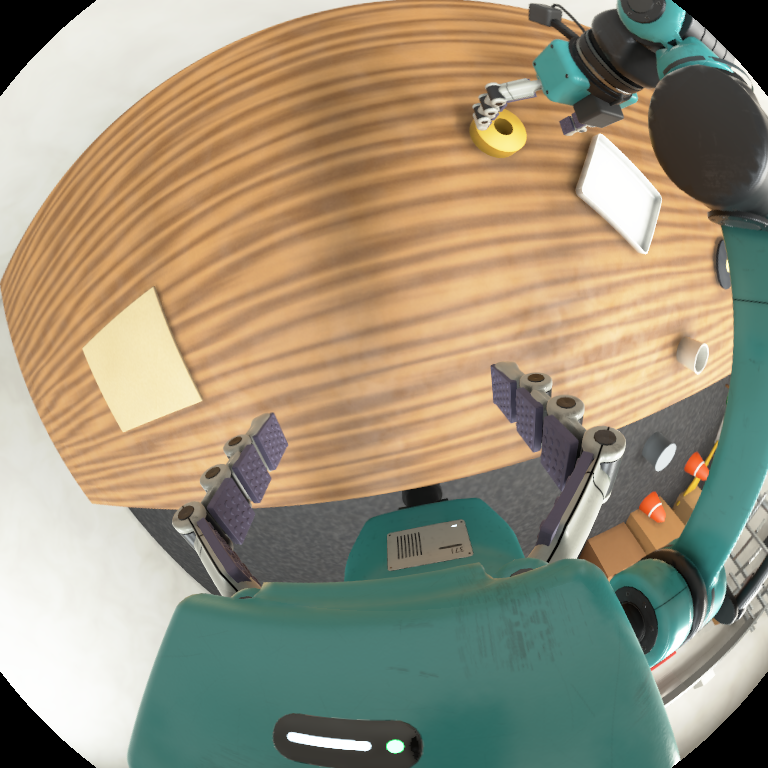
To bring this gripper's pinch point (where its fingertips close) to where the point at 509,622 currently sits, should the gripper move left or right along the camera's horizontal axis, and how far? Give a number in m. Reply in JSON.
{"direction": "right", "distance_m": 0.017}

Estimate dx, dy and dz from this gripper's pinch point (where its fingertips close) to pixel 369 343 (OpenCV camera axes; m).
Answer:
(-0.020, -0.070, 0.259)

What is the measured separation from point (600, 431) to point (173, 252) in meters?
0.53

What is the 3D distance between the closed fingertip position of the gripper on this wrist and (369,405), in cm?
30.1

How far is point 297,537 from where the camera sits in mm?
1882

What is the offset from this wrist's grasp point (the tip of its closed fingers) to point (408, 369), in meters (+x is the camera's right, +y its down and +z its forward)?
(0.037, -0.034, 0.276)

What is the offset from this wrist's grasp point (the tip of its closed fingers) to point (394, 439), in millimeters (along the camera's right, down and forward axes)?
(18, 80, 325)

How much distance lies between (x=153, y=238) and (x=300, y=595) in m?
0.54

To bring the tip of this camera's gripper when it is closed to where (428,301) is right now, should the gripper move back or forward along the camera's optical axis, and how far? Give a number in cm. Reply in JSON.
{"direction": "forward", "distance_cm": 23.6}

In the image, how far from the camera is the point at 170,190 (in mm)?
296

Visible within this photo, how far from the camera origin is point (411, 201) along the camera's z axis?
32.9 centimetres

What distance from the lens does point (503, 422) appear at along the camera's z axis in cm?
46.5

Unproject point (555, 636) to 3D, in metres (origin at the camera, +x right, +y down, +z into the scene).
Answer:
(0.022, 0.033, 0.022)

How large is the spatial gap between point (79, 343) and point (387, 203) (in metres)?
0.71

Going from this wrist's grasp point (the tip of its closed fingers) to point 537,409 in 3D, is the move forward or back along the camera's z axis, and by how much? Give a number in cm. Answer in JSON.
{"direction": "back", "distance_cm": 5.3}

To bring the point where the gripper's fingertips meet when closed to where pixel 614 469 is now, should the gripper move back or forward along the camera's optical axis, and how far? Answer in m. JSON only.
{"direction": "back", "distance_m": 0.084}

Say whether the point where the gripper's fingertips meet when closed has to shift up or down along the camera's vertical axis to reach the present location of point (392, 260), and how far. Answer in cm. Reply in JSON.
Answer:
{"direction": "up", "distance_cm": 17.7}

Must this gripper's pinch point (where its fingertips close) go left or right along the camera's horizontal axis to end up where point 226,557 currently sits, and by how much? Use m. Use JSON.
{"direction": "left", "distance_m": 0.044}

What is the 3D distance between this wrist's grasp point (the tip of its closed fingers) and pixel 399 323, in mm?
267

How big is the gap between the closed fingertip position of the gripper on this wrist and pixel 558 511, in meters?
0.10
